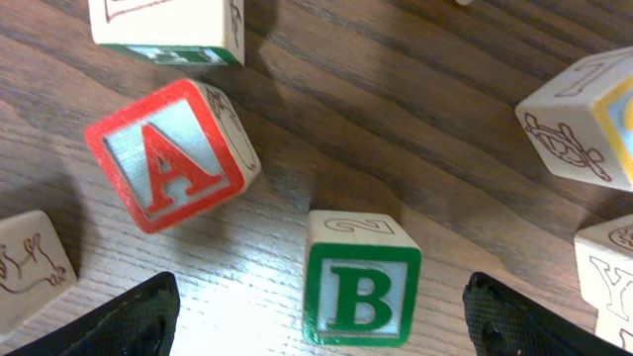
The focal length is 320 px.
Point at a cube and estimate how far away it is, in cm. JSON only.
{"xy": [575, 115], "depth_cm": 8.6}
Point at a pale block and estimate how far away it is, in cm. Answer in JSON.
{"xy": [603, 241], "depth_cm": 11.0}
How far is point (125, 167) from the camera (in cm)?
7.6
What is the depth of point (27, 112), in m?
0.10
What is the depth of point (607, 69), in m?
0.09
